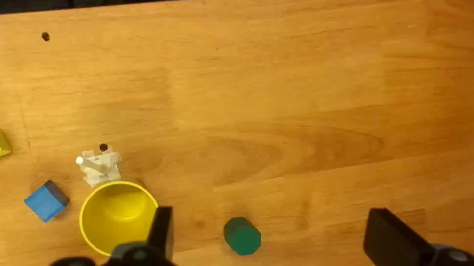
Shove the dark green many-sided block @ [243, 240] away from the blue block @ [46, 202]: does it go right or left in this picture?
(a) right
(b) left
(a)
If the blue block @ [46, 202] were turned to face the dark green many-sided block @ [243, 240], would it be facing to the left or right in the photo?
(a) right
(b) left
(a)
